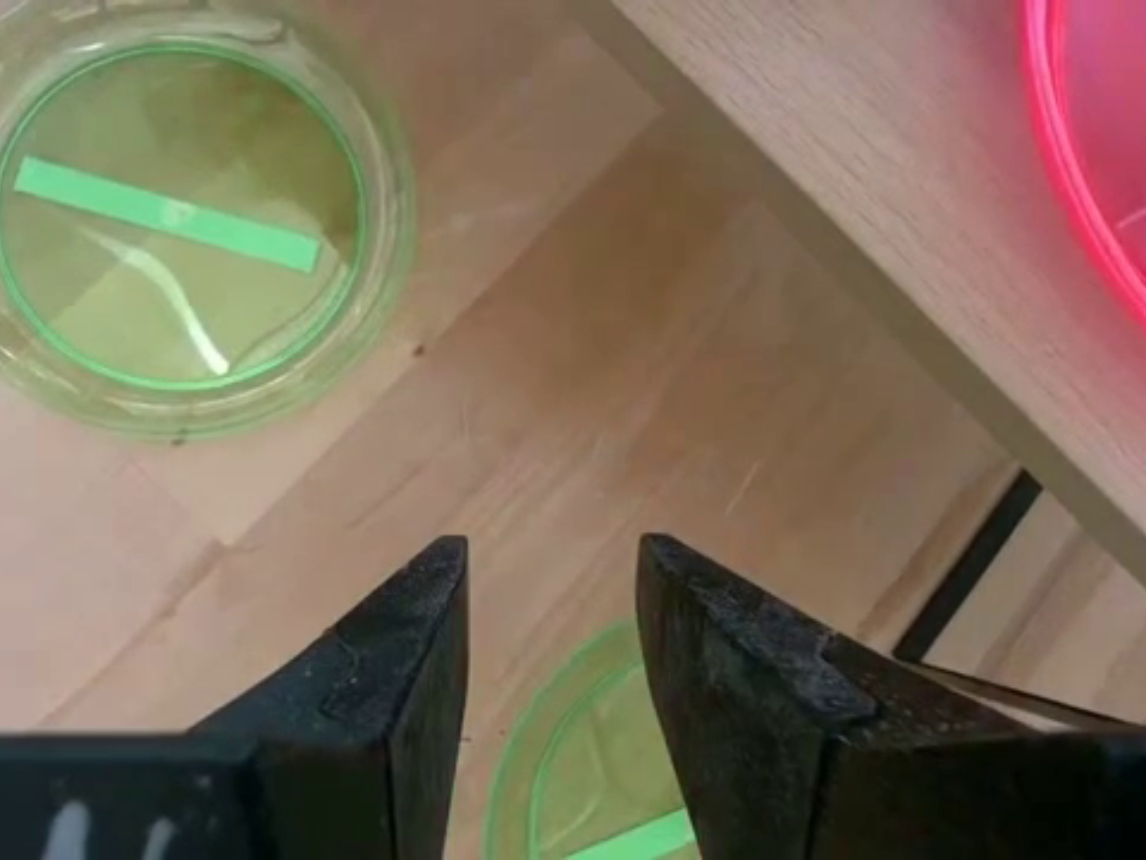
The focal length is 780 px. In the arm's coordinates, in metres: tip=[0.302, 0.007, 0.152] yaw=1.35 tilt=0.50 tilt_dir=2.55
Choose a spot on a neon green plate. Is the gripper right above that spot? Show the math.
Neon green plate: at (595, 763)
Spot straight below the gripper: (441, 547)
Gap right in the picture ≈ 0.055 m
Gap up in the picture ≈ -0.075 m
Picture right, in the arm's axes = (cos(yaw), sin(yaw)) = (cos(1.35), sin(1.35)) = (0.219, 0.976)
Picture up, in the arm's axes = (-sin(yaw), cos(yaw)) = (-0.976, 0.219)
Move = gap right · picture right + gap up · picture up = 0.055 · (0.219, 0.976) + (-0.075) · (-0.976, 0.219) = (0.085, 0.037) m
Target = tip + move = (0.302, 0.007) + (0.085, 0.037) = (0.387, 0.044) m
Length of the move = √(0.085² + 0.037²) = 0.093 m
Lined up (within 0.02 m)? 0.093 ≥ 0.02, so no
